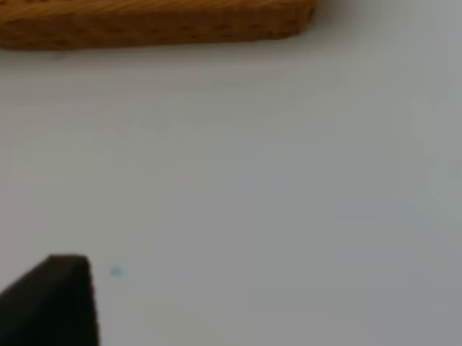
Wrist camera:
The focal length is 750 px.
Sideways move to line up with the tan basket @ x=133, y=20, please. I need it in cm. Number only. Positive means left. 13.8
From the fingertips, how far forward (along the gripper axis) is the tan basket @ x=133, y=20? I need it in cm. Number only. 39.8
